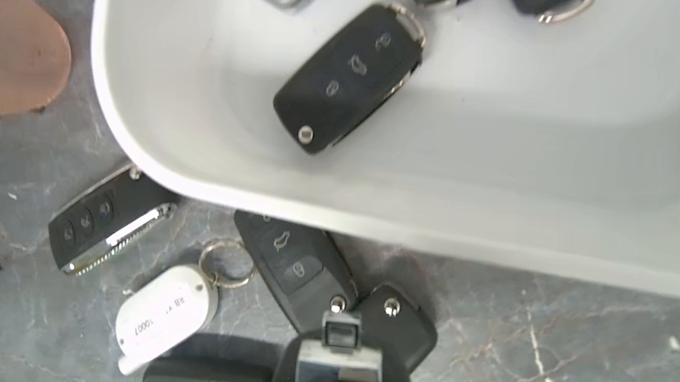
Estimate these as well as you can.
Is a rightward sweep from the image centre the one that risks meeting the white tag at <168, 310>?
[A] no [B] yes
A
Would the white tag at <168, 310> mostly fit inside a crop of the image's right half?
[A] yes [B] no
B
